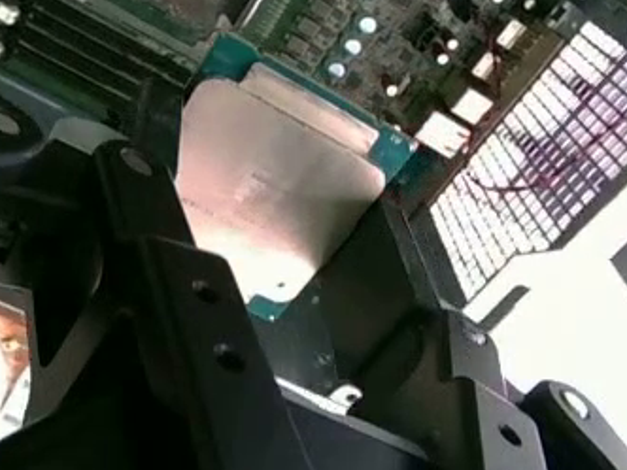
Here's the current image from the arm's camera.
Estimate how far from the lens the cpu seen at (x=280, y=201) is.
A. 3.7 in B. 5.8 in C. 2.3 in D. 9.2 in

B.

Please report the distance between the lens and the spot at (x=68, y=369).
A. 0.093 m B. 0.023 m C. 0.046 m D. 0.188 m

A.

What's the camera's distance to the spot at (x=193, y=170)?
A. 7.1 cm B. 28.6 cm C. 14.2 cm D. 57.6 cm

C.

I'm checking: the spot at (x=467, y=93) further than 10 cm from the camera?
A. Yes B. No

A.

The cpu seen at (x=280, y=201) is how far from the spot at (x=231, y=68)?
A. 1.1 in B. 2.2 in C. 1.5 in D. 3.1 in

A.

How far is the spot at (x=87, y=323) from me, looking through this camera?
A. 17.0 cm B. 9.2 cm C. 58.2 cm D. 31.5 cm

B.

